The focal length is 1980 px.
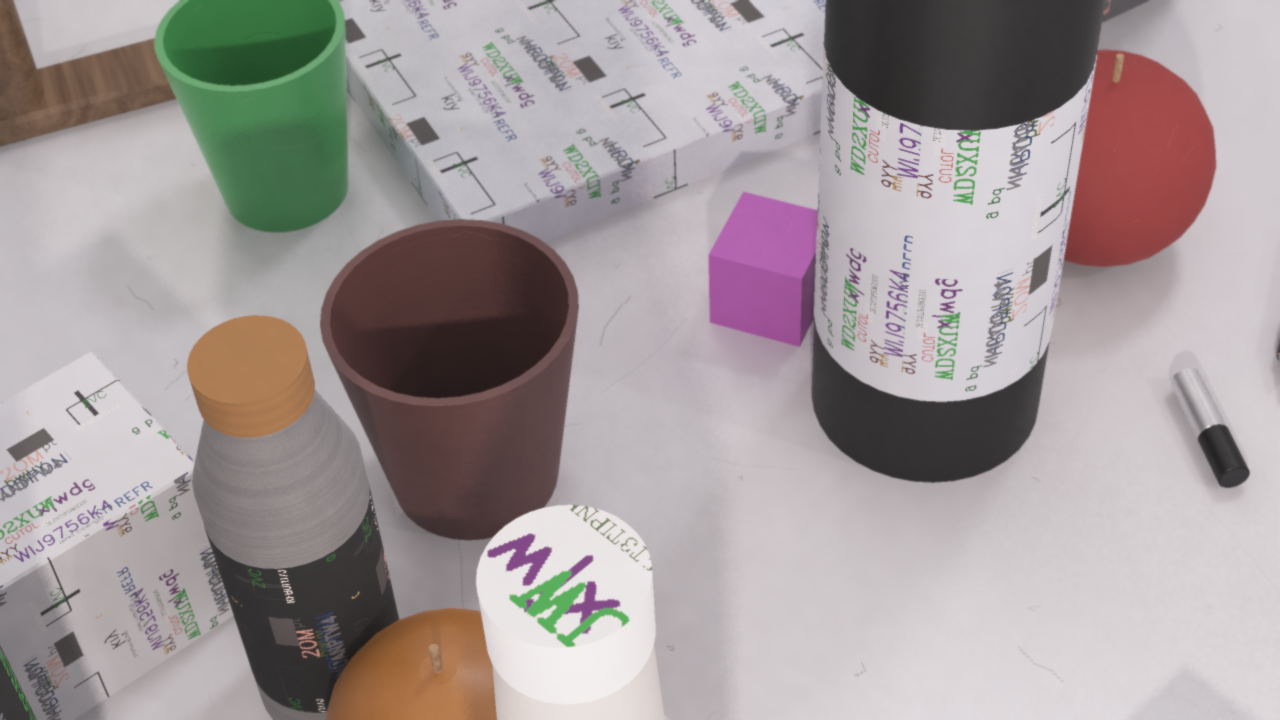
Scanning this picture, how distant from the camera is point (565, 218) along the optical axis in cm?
72.1

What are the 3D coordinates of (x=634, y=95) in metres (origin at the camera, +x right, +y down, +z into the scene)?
(-0.002, -0.100, 0.746)

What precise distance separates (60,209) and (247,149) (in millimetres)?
97

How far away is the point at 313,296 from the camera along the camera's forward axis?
27.99 inches

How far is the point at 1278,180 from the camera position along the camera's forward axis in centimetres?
73.2

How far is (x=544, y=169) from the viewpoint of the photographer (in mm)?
720

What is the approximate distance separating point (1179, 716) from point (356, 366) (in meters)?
0.268

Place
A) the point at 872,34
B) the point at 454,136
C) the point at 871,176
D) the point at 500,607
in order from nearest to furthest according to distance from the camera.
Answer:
the point at 500,607 → the point at 872,34 → the point at 871,176 → the point at 454,136

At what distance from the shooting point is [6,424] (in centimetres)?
58.1

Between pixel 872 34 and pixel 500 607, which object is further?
pixel 872 34

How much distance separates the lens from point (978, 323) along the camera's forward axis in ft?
1.929

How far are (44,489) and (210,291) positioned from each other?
0.164 meters

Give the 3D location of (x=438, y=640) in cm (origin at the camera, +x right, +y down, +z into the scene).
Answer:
(-5.4, 7.5, 53.2)

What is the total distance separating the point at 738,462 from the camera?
651 mm

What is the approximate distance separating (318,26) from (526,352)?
0.533 ft

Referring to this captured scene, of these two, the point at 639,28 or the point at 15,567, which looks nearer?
the point at 15,567

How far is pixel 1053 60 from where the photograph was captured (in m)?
0.521
